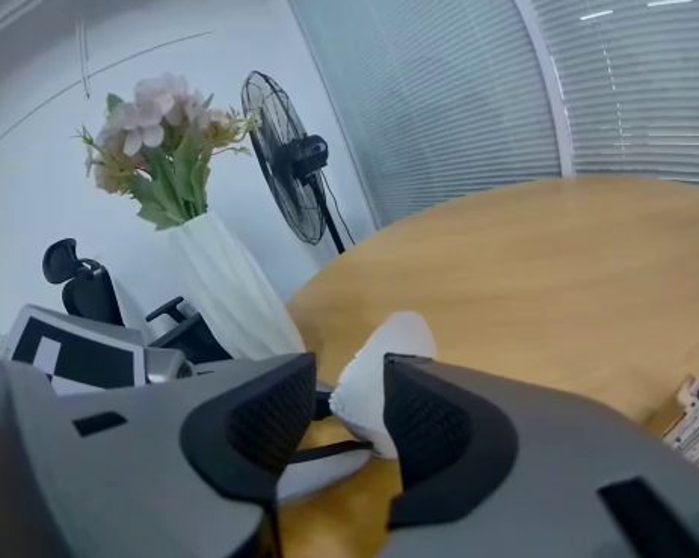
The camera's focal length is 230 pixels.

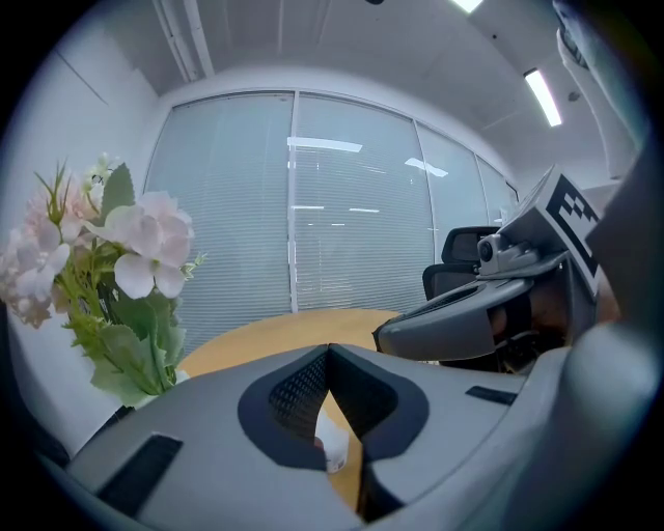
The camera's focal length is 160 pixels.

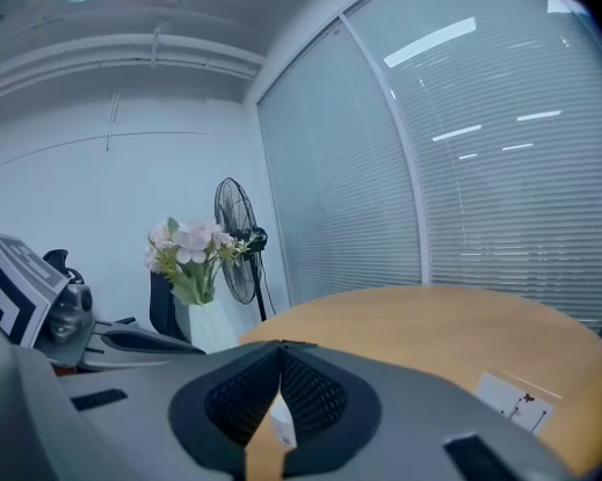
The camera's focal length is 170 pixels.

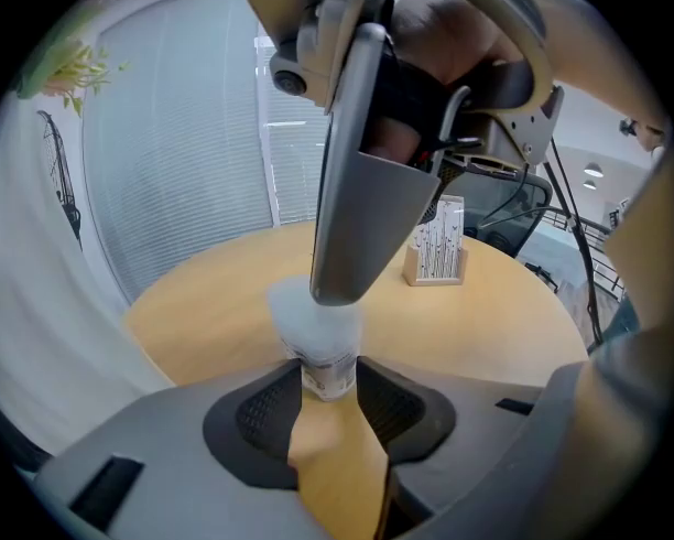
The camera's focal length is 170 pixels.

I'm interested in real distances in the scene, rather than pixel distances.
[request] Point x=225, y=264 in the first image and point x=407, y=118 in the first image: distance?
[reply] 1000 millimeters
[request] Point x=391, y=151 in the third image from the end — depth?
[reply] 1025 millimeters
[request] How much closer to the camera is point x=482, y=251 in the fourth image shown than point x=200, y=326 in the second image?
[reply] 382 millimeters
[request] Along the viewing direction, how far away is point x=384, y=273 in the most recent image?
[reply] 301 millimeters
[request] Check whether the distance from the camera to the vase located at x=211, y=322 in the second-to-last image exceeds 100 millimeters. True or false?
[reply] True
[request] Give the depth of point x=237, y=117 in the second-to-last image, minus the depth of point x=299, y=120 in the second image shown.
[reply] 761 millimeters
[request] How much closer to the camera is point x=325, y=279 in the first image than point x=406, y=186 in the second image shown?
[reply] 563 millimeters
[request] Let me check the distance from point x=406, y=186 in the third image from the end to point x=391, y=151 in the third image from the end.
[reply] 303 millimeters
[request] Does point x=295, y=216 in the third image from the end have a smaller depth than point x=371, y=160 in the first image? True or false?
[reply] True
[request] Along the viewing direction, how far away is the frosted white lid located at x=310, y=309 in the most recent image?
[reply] 104 millimeters
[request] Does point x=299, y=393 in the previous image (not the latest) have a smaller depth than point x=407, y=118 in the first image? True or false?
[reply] True
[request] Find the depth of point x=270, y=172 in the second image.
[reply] 841 millimeters
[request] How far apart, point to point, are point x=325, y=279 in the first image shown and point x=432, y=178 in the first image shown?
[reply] 740 millimeters
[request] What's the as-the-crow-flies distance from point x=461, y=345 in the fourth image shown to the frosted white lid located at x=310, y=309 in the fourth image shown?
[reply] 171 millimeters
